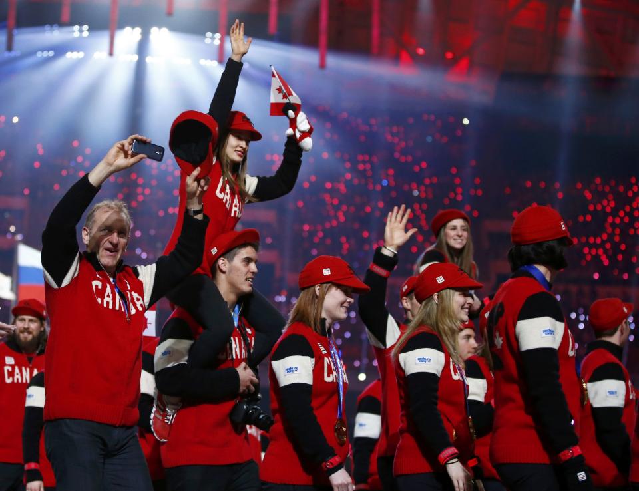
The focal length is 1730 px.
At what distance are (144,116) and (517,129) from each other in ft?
16.3

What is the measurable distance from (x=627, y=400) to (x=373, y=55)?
11.9m

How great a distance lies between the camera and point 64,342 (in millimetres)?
5820

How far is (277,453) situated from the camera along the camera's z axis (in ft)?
22.1

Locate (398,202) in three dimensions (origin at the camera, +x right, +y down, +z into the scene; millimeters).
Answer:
(1043, -567, 22812)

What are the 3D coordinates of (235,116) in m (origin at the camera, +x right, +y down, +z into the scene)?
(-0.40, -0.60, 8.10)

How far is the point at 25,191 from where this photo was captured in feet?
72.0

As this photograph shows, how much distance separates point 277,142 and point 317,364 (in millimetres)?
15866

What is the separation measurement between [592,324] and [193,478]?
3.80 metres

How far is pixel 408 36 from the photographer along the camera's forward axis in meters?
20.4

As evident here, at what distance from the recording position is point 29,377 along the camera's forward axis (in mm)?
10641

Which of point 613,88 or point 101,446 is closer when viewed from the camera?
point 101,446

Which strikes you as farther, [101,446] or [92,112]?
[92,112]

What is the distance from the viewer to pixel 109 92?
66.1ft

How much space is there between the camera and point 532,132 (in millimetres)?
22047

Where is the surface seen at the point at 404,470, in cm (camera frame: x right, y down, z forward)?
(33, 86, 661)

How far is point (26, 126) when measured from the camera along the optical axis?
20812mm

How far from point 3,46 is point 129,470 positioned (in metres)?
14.1

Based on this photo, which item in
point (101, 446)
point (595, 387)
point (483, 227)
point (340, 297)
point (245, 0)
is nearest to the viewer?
point (101, 446)

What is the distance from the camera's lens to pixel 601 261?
22422 millimetres

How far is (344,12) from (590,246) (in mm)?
4623

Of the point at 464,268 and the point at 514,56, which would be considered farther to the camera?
the point at 514,56

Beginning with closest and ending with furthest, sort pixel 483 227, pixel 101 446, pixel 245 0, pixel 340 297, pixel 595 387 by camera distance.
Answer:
pixel 101 446 < pixel 340 297 < pixel 595 387 < pixel 245 0 < pixel 483 227
